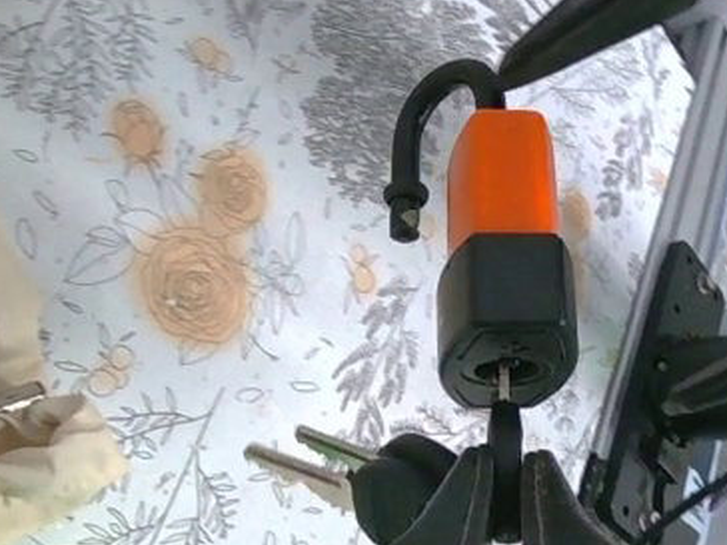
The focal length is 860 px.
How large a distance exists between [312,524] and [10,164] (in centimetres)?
16.1

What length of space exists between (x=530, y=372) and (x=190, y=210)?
0.676 ft

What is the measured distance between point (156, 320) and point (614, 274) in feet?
0.946

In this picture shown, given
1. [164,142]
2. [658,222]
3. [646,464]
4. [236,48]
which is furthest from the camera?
[658,222]

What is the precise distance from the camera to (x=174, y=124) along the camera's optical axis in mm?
328

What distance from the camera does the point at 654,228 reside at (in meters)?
0.536

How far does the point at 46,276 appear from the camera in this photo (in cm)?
28.9

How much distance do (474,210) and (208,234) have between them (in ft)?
0.656

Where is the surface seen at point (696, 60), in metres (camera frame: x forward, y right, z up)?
(0.628, 0.249, 0.161)

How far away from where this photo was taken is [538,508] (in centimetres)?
10.5

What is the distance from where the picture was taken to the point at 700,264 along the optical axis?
1.799 ft

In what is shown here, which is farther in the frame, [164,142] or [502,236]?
[164,142]

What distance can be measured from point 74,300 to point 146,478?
0.203 ft

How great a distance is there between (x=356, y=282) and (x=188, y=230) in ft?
0.251

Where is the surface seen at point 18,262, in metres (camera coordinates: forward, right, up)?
(0.262, -0.095, 0.002)

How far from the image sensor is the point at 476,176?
0.472ft

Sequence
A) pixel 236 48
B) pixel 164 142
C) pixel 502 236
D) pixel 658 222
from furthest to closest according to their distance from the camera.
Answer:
1. pixel 658 222
2. pixel 236 48
3. pixel 164 142
4. pixel 502 236

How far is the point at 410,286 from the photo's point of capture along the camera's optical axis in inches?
15.27

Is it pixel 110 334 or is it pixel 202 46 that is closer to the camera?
pixel 110 334

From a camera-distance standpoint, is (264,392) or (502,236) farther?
(264,392)

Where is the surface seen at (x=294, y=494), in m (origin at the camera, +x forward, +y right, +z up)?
(0.332, -0.026, -0.085)

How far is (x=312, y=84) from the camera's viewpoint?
1.220ft

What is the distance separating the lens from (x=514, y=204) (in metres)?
0.140
